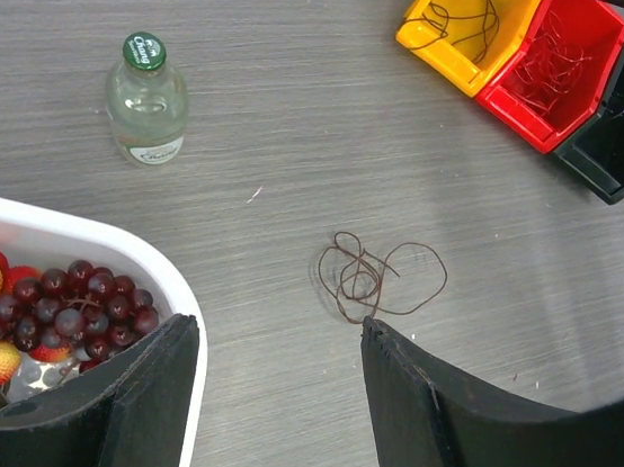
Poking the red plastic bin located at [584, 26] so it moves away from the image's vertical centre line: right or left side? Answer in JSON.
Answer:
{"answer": "left"}
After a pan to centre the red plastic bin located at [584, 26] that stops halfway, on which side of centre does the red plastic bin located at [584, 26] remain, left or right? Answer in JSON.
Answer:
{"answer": "right"}
